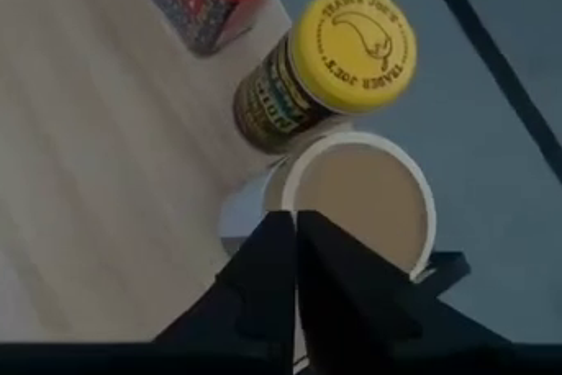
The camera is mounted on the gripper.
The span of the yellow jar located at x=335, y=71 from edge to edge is 43 mm.
